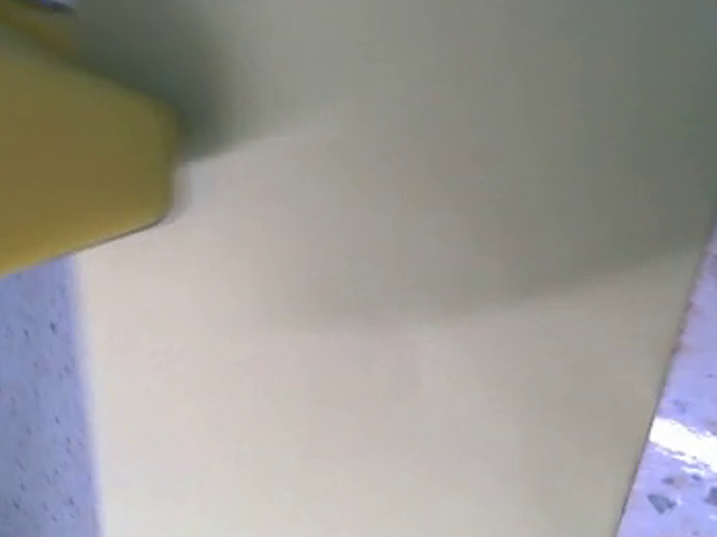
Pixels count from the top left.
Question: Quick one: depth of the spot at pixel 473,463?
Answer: 16.0 centimetres

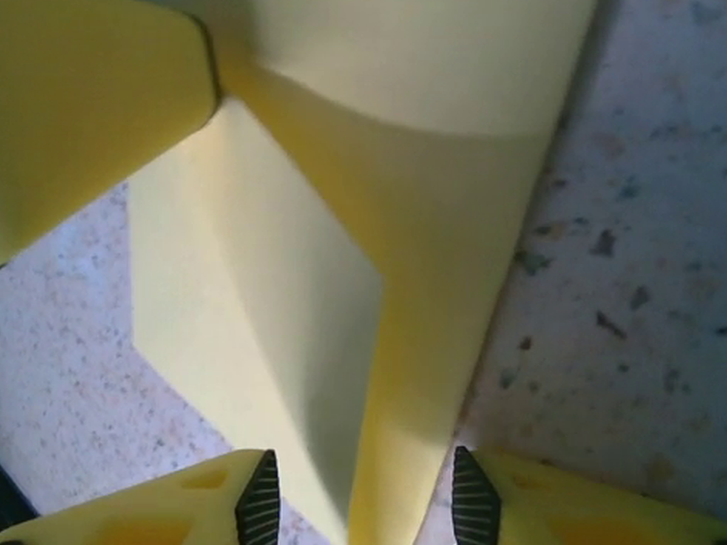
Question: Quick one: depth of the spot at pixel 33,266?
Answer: 20.8 centimetres

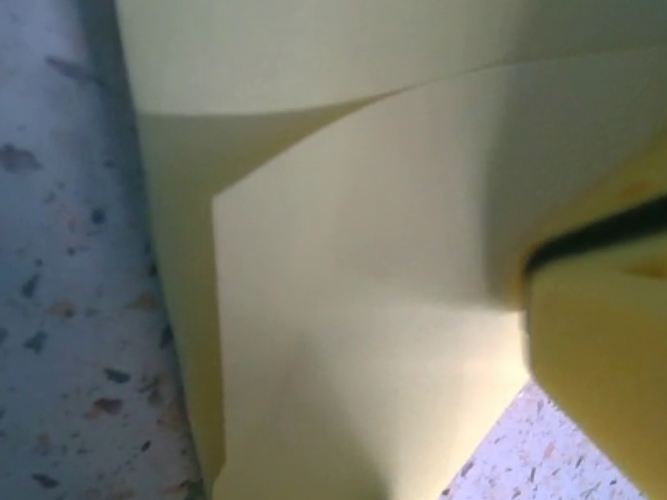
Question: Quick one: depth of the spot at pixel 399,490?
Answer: 8.8 centimetres

